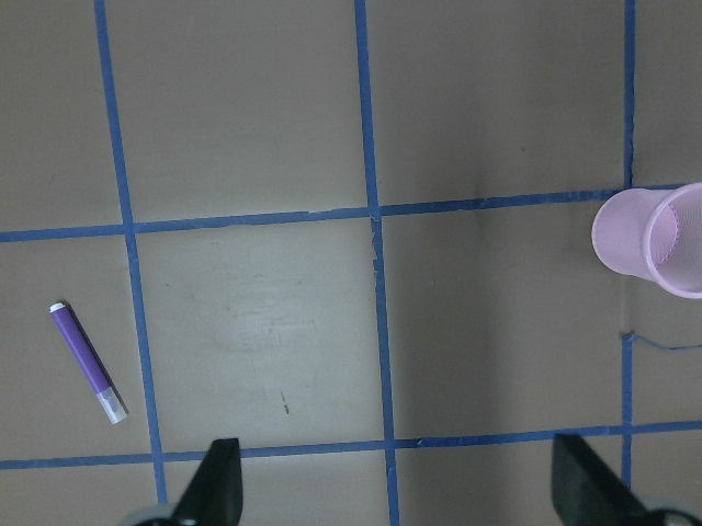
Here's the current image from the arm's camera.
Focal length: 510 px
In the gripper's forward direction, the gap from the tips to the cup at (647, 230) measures 239 mm.
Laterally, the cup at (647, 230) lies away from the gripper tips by 211 mm to the right.
